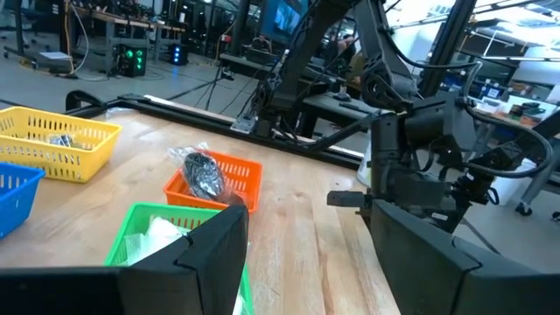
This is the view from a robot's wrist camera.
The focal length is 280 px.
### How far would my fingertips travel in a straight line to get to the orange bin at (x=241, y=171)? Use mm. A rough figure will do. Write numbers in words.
three hundred seventy-two millimetres

